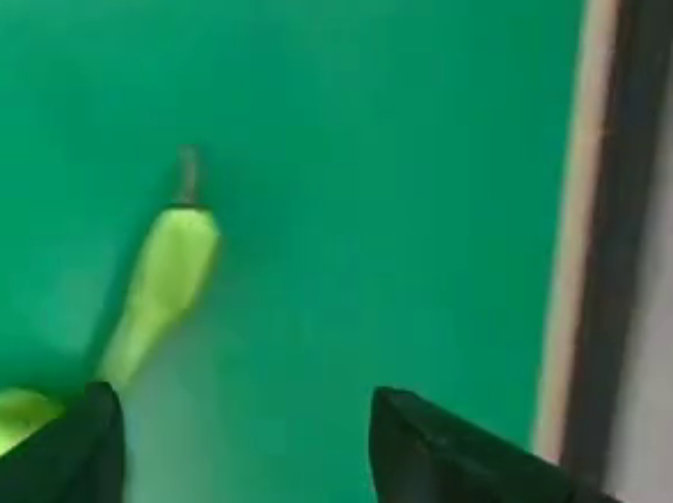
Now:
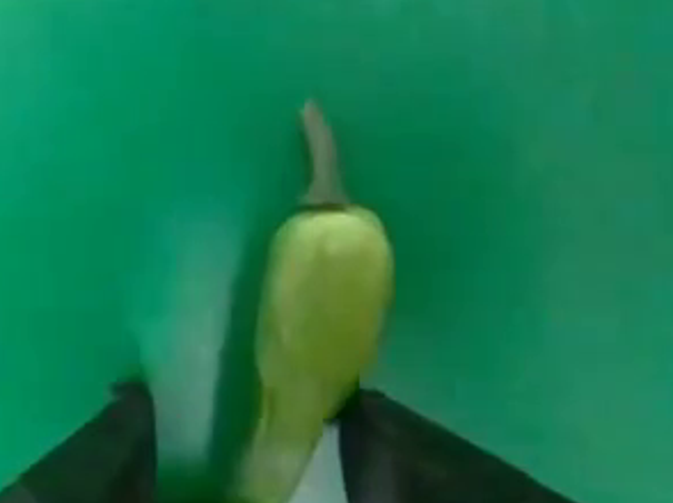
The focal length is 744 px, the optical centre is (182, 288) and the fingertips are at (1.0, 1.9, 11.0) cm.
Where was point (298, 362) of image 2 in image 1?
[155, 295]
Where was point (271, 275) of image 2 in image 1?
[144, 247]
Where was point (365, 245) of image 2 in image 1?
[206, 230]
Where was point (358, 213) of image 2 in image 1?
[204, 213]
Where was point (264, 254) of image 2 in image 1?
[133, 243]
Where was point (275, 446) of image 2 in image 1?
[127, 346]
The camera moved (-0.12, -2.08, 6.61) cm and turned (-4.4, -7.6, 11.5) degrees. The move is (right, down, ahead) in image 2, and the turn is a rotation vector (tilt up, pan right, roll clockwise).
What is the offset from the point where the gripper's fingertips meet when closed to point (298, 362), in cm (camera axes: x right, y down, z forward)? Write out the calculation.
Match in image 1: (155, 295)
Lens distortion: small
Corrected for the turn = (155, 295) rotated by (4.4, 7.6, -11.5) degrees = (250, 233)
Shift in y = 233 - 362 = -129 px
Pixels from centre = 233 - 288 = -55 px
Depth = (focal length · move down - pixels from centre · move ahead) / shift = (744 · (-2.08) - (-55) · 6.61) / (-129) = (-1547.52 - (-363.55)) / (-129) = -1183.97 / (-129) = 9.2 cm
Right of the camera = (x - centre x) · depth / focal length = (298 - 182) · 9.2 / 744 = 1.4 cm
Down from the camera = (y - centre y) · depth / focal length = (362 - 288) · 9.2 / 744 = 0.9 cm
Offset = (right, down, depth) - fingertips = (1.4, 0.9, 9.2) - (1.0, 1.9, 11.0) = (0.4, -1.0, -1.8) cm
If I closed now, would that point be between the fingertips? maybe
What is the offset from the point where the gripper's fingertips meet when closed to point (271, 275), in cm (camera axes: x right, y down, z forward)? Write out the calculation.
Match in image 1: (144, 247)
Lens distortion: small
Corrected for the turn = (144, 247) rotated by (4.4, 7.6, -11.5) degrees = (229, 188)
Shift in y = 188 - 275 = -87 px
Pixels from centre = 188 - 288 = -100 px
Depth = (focal length · move down - pixels from centre · move ahead) / shift = (744 · (-2.08) - (-100) · 6.61) / (-87) = (-1547.52 - (-661)) / (-87) = -886.52 / (-87) = 10.2 cm
Right of the camera = (x - centre x) · depth / focal length = (271 - 182) · 10.2 / 744 = 1.2 cm
Down from the camera = (y - centre y) · depth / focal length = (275 - 288) · 10.2 / 744 = -0.2 cm
Offset = (right, down, depth) - fingertips = (1.2, -0.2, 10.2) - (1.0, 1.9, 11.0) = (0.2, -2.1, -0.8) cm
If I closed now, would that point be between the fingertips? no
